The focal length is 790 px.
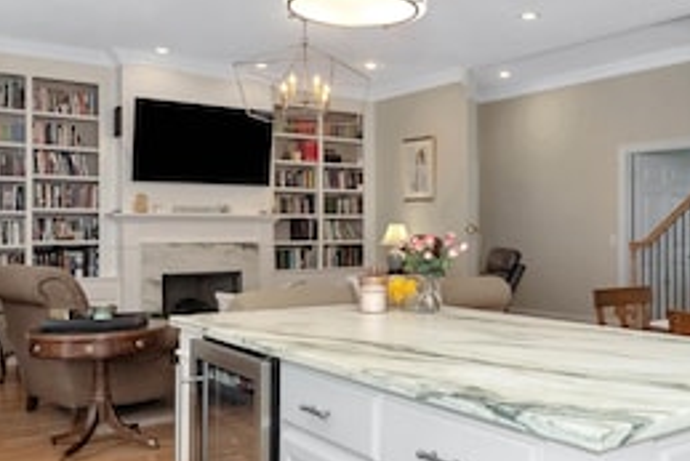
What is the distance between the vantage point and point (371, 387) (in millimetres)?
1774

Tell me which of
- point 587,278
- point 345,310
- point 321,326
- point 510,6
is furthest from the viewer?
point 587,278

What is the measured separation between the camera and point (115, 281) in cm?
780

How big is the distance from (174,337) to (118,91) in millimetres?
3806

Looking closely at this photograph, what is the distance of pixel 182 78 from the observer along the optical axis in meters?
7.94

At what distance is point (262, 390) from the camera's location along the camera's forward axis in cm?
220

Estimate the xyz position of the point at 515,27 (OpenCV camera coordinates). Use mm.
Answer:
(1409, -1659, 6238)

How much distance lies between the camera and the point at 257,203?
8.43 m

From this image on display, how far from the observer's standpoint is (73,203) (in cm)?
793

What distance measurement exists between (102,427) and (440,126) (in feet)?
15.5

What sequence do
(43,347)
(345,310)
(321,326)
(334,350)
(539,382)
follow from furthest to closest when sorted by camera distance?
(43,347) > (345,310) > (321,326) > (334,350) > (539,382)

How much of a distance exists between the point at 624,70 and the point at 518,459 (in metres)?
7.14

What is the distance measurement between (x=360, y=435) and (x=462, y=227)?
21.5 feet

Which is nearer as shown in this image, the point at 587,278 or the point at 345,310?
the point at 345,310

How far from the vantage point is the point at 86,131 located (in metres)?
7.96

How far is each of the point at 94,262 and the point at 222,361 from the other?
5743 mm

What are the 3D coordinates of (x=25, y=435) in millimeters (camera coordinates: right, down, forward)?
(-1750, 1160, 4972)

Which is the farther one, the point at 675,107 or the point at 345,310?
the point at 675,107

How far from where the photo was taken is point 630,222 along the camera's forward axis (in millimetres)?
7743

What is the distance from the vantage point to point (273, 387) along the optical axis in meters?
2.18

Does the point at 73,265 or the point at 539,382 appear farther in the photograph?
the point at 73,265

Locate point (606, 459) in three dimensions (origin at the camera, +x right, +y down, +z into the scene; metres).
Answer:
(0.42, 0.37, 1.21)

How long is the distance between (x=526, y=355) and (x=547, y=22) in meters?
4.74
